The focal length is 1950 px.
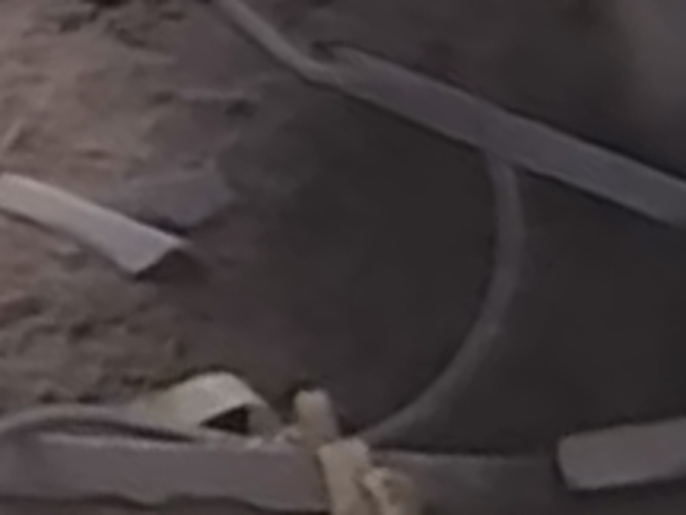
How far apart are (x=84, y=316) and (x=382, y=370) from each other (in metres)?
0.11

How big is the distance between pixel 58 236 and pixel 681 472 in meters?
0.24

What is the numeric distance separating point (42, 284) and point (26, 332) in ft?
0.07

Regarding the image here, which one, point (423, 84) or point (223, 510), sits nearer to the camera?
point (223, 510)

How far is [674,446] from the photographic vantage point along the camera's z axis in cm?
62.6

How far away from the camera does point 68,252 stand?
2.290ft

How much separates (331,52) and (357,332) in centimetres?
11.7

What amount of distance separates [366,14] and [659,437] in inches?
8.85

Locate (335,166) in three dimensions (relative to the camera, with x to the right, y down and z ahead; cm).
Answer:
(-0.3, -3.3, 71.3)

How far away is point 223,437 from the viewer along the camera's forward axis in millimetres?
645

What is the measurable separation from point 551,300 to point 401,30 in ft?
0.49

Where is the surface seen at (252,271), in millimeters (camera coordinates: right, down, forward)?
(-32, 5, 695)

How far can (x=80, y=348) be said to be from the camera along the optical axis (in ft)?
2.22

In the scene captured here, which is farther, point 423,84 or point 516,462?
point 423,84

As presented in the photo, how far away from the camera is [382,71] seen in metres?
0.72

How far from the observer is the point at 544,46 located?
74.2 cm

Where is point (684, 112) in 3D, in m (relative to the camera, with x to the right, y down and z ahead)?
(0.121, -0.051, 0.686)

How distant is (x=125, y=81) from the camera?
761mm

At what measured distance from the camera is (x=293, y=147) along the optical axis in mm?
721

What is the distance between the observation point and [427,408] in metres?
0.62
